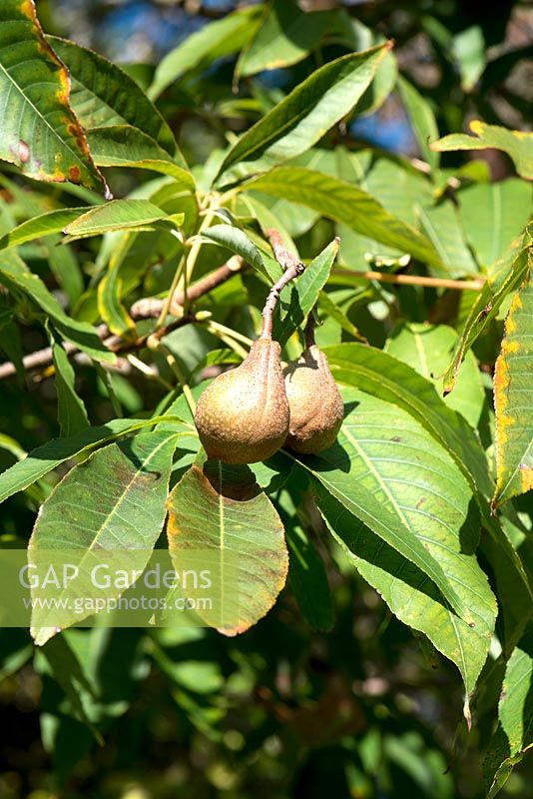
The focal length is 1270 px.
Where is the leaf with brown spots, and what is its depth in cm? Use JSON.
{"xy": [229, 540], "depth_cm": 51.4}
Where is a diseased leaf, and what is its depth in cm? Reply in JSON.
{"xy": [102, 516], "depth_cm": 51.6}
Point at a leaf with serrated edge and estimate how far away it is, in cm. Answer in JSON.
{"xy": [419, 516], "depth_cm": 56.6}
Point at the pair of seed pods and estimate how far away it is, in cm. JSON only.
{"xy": [270, 405], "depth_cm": 51.9}
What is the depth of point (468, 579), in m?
0.548
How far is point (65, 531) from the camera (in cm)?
50.5
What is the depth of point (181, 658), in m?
1.014
